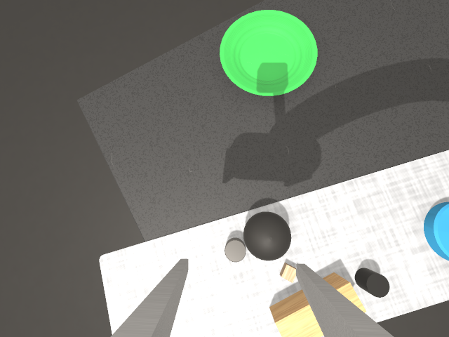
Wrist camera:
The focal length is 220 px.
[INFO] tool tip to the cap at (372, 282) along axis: 12cm
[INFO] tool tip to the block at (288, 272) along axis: 14cm
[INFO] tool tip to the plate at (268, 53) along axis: 25cm
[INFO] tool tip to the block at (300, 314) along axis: 10cm
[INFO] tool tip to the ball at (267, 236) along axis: 11cm
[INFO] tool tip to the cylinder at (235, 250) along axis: 14cm
